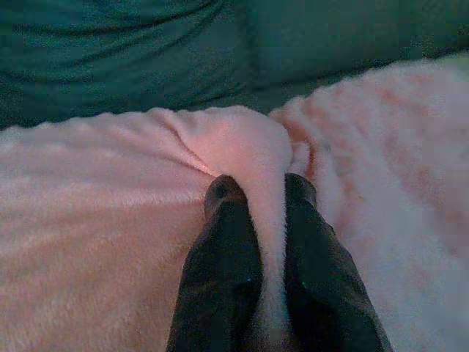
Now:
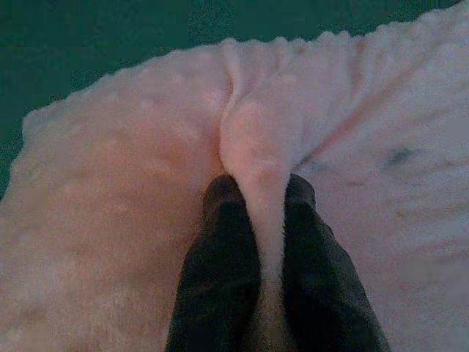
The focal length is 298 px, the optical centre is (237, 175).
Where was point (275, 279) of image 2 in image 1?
moved
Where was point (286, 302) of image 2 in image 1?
on the gripper
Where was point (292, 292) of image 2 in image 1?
on the gripper
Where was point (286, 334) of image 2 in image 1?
on the gripper
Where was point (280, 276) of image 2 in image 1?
on the gripper
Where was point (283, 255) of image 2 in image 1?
on the gripper
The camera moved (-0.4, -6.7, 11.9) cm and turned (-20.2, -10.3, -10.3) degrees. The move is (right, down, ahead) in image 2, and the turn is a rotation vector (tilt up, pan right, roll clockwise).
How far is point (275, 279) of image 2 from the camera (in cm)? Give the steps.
Match in image 1: it moved, so can't triangulate
Depth by eye ≈ 6.2 cm
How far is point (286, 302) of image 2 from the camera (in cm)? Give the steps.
Match in image 1: it moves with the camera, so can't triangulate
Depth by eye ≈ 6.1 cm
